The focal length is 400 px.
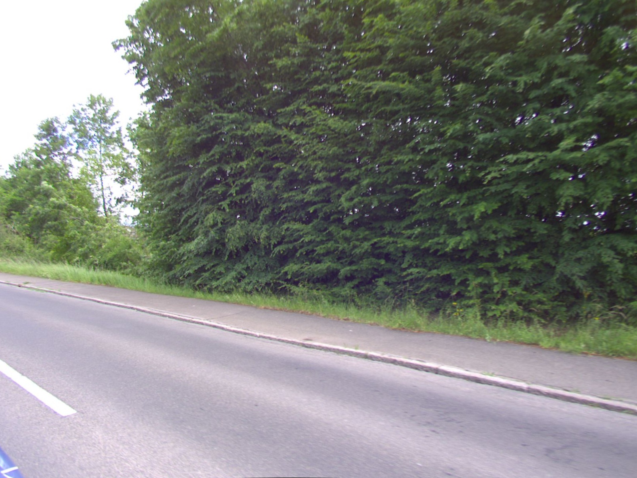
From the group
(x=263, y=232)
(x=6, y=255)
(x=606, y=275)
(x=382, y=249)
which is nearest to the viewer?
(x=606, y=275)

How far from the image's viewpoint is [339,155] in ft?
33.3

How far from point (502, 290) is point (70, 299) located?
1221 centimetres

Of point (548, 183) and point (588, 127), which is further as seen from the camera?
point (548, 183)

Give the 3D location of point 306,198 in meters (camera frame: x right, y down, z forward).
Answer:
(-0.34, -1.10, 11.17)

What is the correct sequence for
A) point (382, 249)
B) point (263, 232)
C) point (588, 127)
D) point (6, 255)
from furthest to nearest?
point (6, 255)
point (263, 232)
point (382, 249)
point (588, 127)

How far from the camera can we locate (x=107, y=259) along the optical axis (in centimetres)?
1926

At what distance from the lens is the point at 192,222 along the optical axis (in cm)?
1315

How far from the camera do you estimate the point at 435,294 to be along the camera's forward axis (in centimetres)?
949

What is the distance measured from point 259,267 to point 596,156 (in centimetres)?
849

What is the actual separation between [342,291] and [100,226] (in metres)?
19.6

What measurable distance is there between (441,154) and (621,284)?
3846 millimetres

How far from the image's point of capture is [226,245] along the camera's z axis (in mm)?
12725

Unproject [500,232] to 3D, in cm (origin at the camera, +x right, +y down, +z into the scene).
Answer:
(375, -14, 848)

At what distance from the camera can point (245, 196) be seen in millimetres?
11941

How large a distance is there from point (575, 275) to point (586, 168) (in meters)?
1.85

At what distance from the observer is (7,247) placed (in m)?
29.5

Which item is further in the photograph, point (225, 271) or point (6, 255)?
point (6, 255)

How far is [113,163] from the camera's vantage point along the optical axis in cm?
2632

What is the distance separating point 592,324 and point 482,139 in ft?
12.8

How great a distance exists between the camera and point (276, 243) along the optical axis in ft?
37.2

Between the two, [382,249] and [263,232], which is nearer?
[382,249]

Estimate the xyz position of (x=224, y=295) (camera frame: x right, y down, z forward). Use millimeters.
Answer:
(-2649, 1547, 10993)
